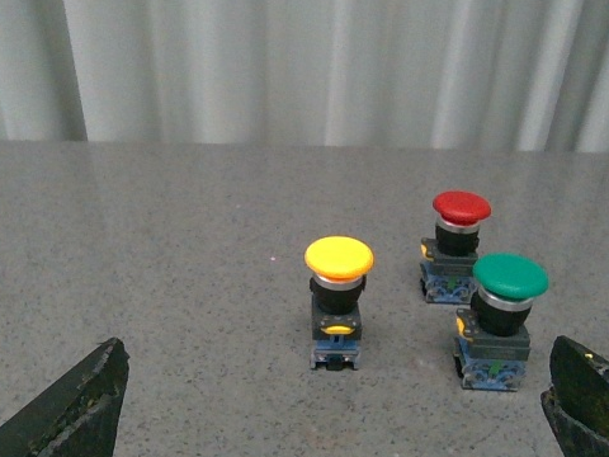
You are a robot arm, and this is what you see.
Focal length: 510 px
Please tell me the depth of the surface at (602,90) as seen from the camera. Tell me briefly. Estimated at 64.4 cm.
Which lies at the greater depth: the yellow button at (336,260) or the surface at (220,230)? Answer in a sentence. It's the surface at (220,230).
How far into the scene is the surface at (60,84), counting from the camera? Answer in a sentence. The camera is 65.5 cm from the surface at (60,84).
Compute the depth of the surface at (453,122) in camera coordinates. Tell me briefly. Around 66.3 cm.
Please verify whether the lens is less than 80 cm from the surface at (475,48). yes
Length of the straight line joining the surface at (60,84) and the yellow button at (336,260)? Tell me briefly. roughly 54.2 cm
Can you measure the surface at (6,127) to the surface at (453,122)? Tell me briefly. Roughly 58.4 cm.
